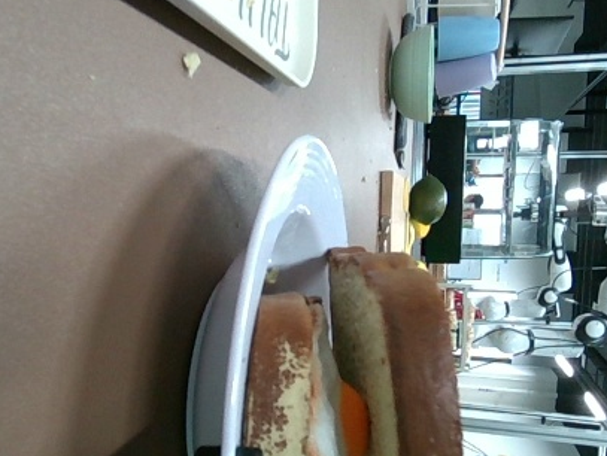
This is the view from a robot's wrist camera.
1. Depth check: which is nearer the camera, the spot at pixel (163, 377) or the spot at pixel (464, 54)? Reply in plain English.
Of the two, the spot at pixel (163, 377) and the spot at pixel (464, 54), the one nearest the camera is the spot at pixel (163, 377).
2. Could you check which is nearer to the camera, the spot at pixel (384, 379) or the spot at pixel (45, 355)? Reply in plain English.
Of the spot at pixel (384, 379) and the spot at pixel (45, 355), the shallower in depth is the spot at pixel (45, 355).
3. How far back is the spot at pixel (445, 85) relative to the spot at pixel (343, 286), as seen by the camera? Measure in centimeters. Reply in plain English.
The distance from the camera to the spot at pixel (445, 85) exceeds that to the spot at pixel (343, 286) by 96.2 cm.
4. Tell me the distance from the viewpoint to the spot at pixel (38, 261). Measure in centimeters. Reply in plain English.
From where the picture was taken, the spot at pixel (38, 261) is about 12.8 cm away.
